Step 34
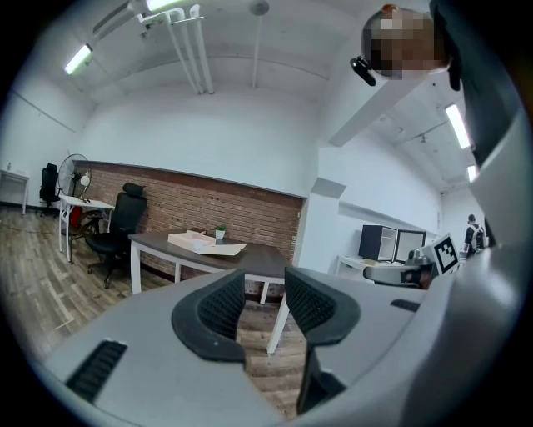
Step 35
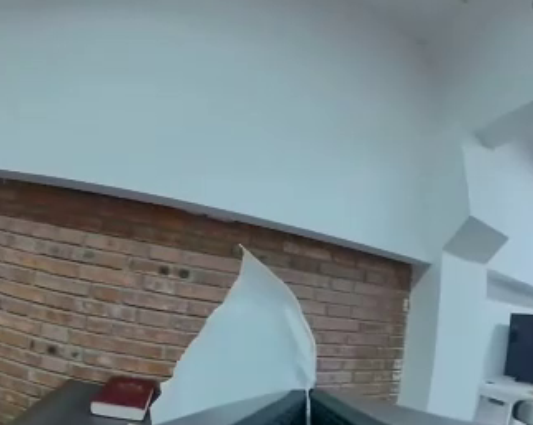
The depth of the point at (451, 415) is 0.72 metres.
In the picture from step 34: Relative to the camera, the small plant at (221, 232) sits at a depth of 1.33 metres.
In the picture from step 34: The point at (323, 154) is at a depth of 1.34 metres.
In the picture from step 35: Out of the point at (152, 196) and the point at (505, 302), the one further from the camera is the point at (505, 302).
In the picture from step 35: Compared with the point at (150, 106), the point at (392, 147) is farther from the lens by 0.24 metres.
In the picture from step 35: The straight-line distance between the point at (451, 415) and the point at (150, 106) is 1.89 metres.
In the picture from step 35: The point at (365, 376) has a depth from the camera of 0.90 metres.
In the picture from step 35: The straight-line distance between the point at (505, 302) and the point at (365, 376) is 1.37 metres.
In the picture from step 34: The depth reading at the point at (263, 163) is 1.46 metres.
